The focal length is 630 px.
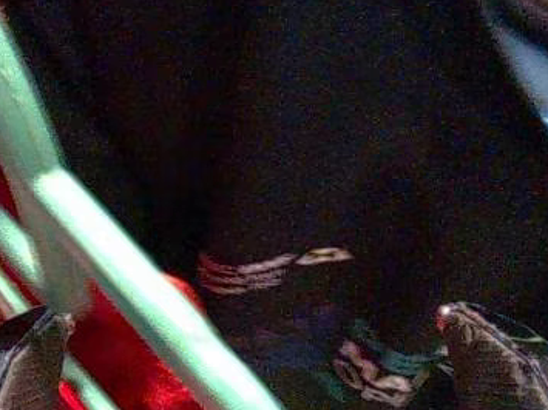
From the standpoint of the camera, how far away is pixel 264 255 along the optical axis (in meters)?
0.218

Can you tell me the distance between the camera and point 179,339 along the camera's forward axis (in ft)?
0.274

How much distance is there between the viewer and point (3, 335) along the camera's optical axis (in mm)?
87

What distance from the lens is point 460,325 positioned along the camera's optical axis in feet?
0.351

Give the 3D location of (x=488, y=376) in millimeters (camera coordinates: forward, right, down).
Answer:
(96, 32, 26)

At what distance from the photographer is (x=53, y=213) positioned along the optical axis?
0.093 meters

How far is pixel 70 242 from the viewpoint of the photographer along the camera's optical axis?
0.303 ft

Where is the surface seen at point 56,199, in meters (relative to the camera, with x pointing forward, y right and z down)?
(0.092, -0.033, -0.001)

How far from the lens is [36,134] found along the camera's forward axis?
90 mm

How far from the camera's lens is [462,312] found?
10.8cm

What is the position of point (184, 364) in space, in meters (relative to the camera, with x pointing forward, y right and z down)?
(0.083, -0.012, 0.021)

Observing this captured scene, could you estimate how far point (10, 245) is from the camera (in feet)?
0.347
